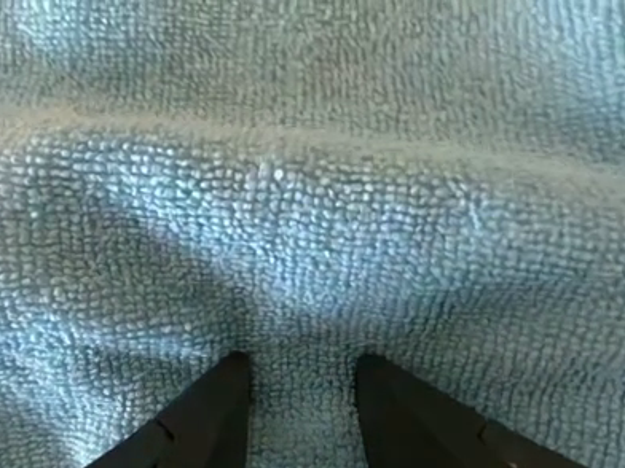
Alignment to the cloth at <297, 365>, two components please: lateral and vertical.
0.3 centimeters left and 0.6 centimeters up
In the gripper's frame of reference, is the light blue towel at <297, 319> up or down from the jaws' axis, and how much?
1.6 centimeters up
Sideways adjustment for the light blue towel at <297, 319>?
0.3 centimeters left
